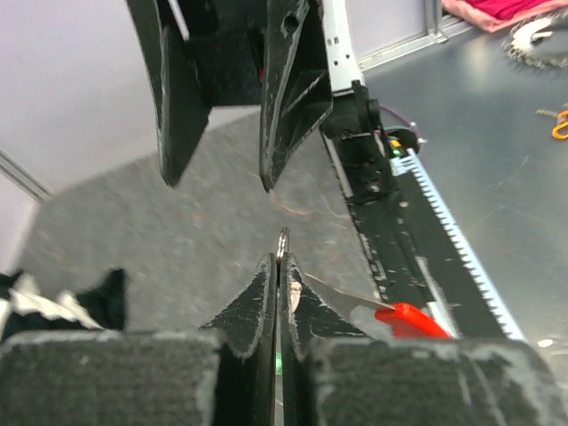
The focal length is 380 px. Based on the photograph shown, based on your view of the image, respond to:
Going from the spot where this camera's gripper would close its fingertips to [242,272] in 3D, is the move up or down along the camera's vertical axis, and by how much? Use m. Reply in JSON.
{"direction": "down", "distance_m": 0.073}

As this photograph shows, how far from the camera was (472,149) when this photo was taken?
0.597 meters

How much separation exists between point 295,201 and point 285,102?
448 mm

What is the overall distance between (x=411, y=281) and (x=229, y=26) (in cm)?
39.1

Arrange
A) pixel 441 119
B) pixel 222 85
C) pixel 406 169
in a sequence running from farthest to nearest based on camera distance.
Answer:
1. pixel 441 119
2. pixel 406 169
3. pixel 222 85

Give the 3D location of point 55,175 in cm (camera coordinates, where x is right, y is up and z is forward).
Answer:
(-57.3, 9.4, 95.5)

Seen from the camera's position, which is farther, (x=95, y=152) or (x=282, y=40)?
(x=95, y=152)

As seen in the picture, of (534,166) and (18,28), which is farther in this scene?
(18,28)

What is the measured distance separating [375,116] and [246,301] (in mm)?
512

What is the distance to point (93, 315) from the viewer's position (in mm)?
573

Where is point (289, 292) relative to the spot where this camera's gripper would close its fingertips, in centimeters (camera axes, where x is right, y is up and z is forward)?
(0.4, -0.3, -4.5)

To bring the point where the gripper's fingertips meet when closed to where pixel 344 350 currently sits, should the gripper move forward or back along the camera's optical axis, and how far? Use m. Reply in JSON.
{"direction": "back", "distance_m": 0.116}

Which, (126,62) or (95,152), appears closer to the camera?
(126,62)

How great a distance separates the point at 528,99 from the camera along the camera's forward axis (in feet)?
2.030

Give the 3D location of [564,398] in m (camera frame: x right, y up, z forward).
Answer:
(0.274, -0.182, 0.370)

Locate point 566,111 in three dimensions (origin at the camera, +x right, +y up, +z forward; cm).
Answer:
(42.6, 15.3, 57.3)

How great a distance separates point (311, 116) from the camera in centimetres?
23.3

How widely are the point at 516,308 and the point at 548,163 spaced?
23.1cm

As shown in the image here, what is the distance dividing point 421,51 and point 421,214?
426 millimetres

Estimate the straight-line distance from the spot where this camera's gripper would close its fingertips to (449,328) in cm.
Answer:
37.4

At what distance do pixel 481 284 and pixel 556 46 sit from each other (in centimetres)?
49.6

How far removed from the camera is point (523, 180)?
20.95 inches

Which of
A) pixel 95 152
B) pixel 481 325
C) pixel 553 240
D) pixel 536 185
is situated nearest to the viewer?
pixel 481 325

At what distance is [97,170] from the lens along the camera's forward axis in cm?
94.5

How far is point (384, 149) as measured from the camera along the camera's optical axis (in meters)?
0.636

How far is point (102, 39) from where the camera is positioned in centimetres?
74.8

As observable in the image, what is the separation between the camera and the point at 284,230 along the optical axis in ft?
1.964
